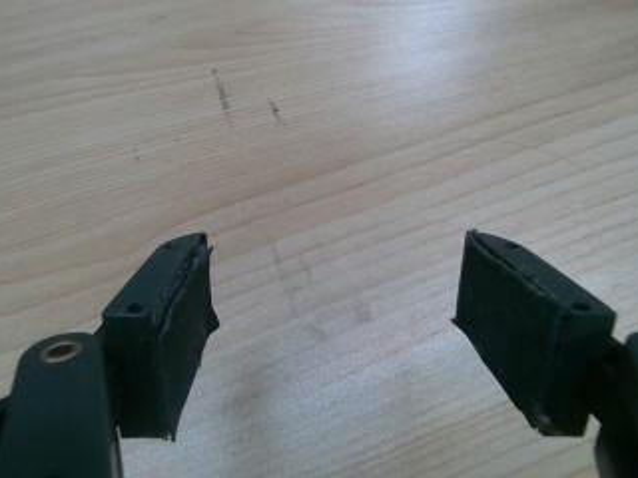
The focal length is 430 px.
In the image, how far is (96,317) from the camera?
0.474ft

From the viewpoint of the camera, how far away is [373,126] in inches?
7.45

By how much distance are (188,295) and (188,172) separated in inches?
4.09

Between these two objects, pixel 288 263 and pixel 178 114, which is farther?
pixel 178 114

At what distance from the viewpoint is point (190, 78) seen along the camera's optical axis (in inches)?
8.11

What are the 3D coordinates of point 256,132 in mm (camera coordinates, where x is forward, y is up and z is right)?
(188, 47, -28)

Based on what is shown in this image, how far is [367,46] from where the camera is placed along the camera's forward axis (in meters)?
0.217

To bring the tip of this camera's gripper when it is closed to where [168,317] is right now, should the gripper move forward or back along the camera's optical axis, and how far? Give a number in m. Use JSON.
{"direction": "back", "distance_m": 0.040}

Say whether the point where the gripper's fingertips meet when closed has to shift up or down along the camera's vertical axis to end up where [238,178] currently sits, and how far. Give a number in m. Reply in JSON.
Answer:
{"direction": "up", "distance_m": 0.032}

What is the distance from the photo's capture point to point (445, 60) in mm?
211

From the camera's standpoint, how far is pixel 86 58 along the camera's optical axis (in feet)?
0.704

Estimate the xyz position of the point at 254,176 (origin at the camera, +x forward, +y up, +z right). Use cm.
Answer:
(17.6, 2.6, -2.7)

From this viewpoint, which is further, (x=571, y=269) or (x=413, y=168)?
(x=413, y=168)

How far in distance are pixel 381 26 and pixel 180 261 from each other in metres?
0.190

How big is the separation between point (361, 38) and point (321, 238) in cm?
11.9

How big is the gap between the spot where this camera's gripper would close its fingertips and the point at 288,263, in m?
0.044

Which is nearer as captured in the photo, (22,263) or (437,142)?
(22,263)

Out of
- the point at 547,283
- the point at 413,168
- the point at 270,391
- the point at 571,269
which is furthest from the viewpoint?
the point at 413,168

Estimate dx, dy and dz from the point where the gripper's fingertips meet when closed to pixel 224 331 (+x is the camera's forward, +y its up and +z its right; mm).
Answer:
(29, -23, -34)

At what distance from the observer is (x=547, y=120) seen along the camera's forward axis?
0.191m

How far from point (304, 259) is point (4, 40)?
0.212 meters

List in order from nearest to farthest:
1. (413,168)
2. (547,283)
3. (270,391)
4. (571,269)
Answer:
(547,283) → (270,391) → (571,269) → (413,168)

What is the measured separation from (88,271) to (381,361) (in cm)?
10.9

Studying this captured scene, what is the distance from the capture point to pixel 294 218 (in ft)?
0.543

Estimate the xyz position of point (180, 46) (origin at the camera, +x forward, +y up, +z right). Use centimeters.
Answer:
(21.8, 9.9, -7.2)

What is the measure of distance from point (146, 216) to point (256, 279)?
0.173ft

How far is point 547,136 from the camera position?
0.186 meters
